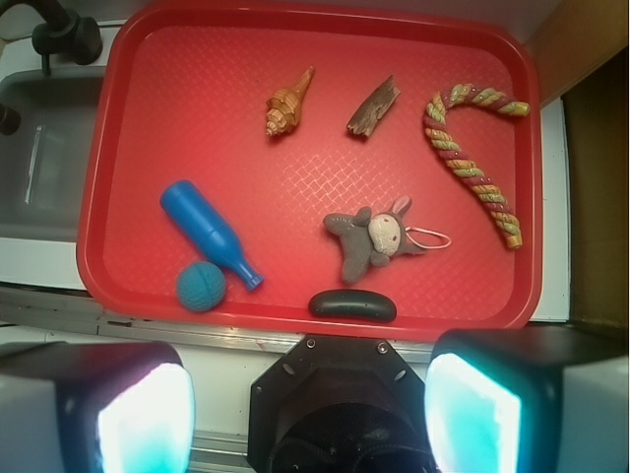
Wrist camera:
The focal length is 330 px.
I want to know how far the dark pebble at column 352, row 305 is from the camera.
I'd say 26.3 cm.

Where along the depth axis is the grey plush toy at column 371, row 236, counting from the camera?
25.6 cm.

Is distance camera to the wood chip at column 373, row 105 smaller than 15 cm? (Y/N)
N

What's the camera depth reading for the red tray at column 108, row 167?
30.0 cm from the camera.

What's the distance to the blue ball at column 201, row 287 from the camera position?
26.1 cm or so.

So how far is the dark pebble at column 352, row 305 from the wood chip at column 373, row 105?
roughly 17.4 cm

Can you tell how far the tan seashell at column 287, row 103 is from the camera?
27.8 cm or so.

